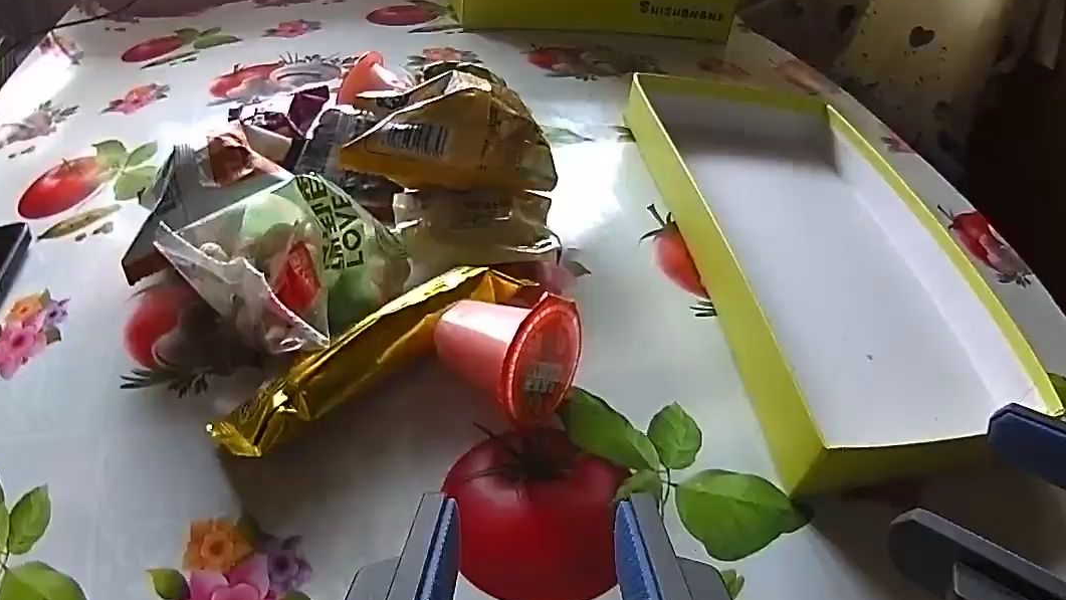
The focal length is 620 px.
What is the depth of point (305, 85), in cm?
39.0
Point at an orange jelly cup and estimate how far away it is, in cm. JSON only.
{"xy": [521, 351], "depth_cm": 19.6}
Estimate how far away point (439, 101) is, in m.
0.254
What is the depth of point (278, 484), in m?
0.194
